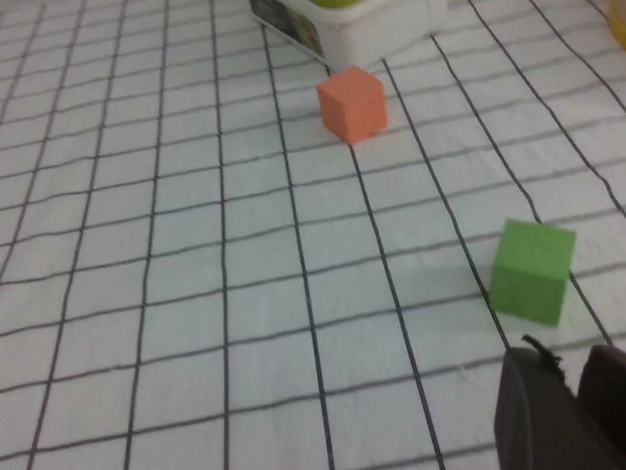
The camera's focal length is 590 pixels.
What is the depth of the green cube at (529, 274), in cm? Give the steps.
True size ≈ 5.0 cm
Edge pixels: (521, 317), (540, 224)
Apparent size = √((540 − 521)² + (317 − 224)²) = 95 px
Distance from the camera = focal length × true size / apparent size = 590 × 5.0 / 95 = 31.1 cm
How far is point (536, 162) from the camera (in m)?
0.412
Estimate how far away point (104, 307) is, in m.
0.360
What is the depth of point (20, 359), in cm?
33.7
